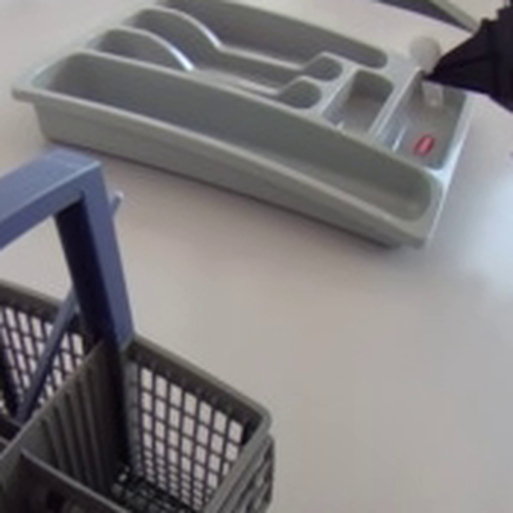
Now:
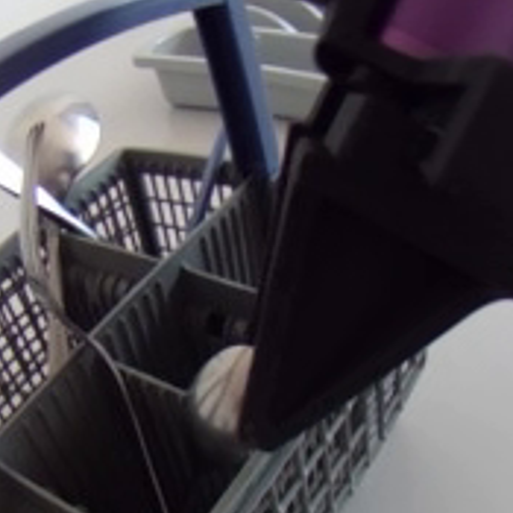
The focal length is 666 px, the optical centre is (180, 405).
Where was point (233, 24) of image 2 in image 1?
[90, 216]
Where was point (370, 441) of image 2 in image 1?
out of view
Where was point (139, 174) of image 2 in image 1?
out of view
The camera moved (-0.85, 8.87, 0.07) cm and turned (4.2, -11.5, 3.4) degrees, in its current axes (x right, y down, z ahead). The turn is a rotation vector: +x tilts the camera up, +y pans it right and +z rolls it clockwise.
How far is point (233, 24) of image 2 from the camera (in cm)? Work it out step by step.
Same point in image 1: (90, 216)
Lens distortion: too large to triangulate
Depth ≈ 20.3 cm
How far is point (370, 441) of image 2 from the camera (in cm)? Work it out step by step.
Same point in image 1: out of view, so can't triangulate
Depth ≈ 25.1 cm
